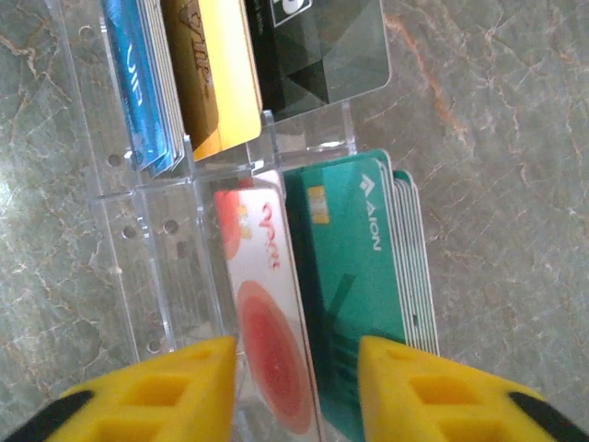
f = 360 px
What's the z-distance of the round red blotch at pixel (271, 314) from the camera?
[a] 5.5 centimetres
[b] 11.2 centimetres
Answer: b
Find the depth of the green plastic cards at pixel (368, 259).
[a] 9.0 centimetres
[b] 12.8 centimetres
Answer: a
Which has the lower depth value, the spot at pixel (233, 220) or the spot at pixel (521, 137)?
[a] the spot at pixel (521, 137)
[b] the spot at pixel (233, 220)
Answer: b
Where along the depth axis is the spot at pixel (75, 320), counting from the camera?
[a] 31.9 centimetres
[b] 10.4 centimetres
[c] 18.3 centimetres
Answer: c
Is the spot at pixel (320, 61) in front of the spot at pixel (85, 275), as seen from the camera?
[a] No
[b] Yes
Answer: b
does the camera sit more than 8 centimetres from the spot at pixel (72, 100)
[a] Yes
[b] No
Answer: a
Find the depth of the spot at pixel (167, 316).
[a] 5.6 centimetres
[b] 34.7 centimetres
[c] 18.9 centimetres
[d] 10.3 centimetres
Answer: c
